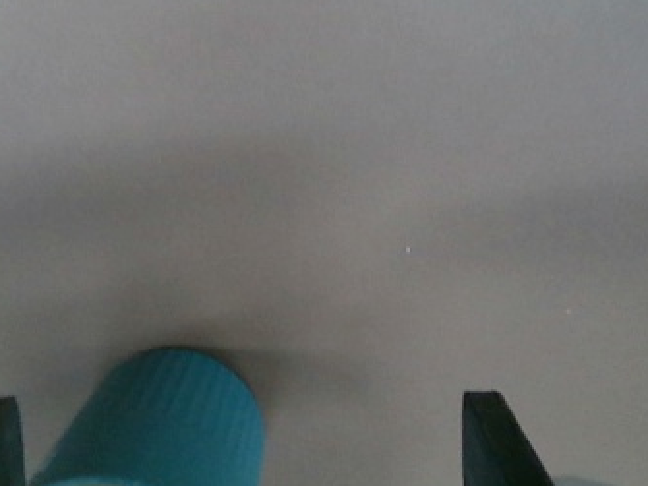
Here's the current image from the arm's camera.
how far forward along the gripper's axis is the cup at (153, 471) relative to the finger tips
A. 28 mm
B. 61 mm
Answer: B
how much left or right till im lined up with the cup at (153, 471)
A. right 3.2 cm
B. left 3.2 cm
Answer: B
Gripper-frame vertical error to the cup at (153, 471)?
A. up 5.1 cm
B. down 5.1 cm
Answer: B
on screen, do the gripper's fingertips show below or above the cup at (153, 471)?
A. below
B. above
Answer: B
